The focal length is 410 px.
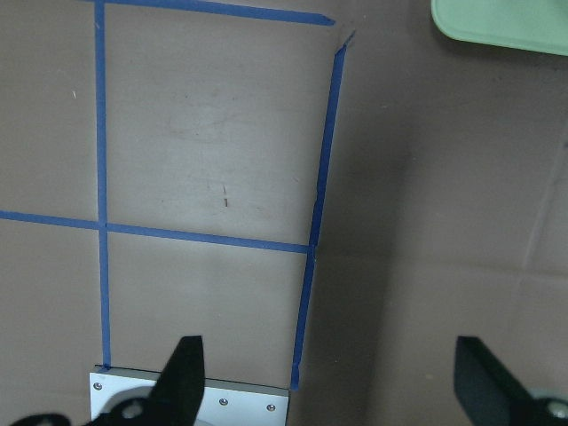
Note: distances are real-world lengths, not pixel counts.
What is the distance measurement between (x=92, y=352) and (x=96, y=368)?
0.076 feet

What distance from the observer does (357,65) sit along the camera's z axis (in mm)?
410

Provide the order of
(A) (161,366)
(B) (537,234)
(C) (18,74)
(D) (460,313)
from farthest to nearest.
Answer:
(A) (161,366) → (D) (460,313) → (B) (537,234) → (C) (18,74)

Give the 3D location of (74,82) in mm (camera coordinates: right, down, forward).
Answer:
(-220, -134, 423)

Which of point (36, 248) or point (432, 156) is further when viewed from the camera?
point (36, 248)

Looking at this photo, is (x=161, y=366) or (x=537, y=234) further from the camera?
(x=161, y=366)

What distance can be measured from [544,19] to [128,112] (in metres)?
0.423

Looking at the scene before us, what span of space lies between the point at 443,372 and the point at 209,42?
1.524 ft

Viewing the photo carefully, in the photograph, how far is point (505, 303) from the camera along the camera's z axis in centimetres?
47.6

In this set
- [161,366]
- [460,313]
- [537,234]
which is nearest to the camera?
[537,234]

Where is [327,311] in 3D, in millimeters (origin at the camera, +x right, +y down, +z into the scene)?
(46, 117, 486)

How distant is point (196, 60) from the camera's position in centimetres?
41.3

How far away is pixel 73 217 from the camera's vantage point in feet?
1.524

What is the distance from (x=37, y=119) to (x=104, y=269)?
179 mm

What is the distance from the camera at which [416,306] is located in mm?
481

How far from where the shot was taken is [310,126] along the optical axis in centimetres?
42.8

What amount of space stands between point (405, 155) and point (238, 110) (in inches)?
7.13

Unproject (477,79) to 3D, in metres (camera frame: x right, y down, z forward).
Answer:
(0.190, -0.133, 0.410)

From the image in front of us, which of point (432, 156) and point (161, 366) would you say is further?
point (161, 366)

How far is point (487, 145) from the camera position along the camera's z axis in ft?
1.402

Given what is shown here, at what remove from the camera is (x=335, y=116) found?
0.424m

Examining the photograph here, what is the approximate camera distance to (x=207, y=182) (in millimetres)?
448

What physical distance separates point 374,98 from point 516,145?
0.156 meters
